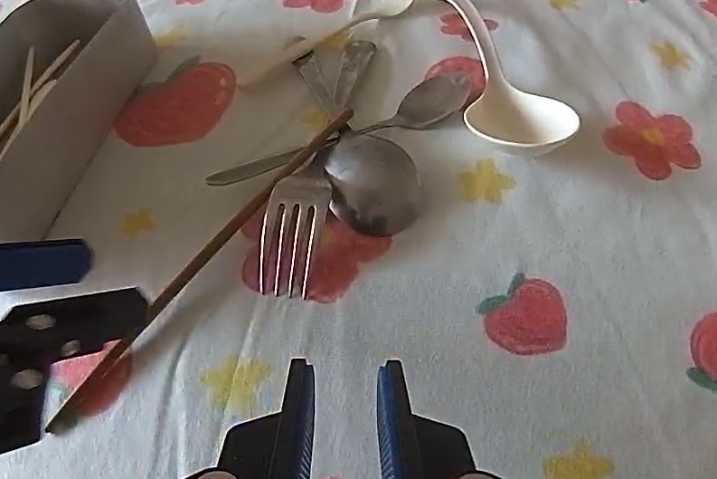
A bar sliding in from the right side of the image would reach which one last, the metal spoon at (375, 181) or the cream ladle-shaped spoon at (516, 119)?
The metal spoon
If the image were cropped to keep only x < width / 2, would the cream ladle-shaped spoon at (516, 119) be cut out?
Yes
